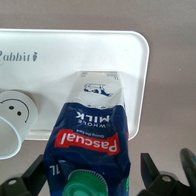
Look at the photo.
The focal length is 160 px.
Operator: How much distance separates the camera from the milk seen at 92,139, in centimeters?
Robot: 13.5 centimeters from the camera.
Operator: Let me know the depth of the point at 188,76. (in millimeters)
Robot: I'd say 280 millimeters.
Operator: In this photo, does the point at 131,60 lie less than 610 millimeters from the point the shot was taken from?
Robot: yep
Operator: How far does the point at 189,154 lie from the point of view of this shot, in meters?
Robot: It's about 0.109 meters away.
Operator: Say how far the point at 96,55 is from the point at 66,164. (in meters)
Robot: approx 0.196 meters
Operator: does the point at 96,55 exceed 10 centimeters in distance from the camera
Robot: yep
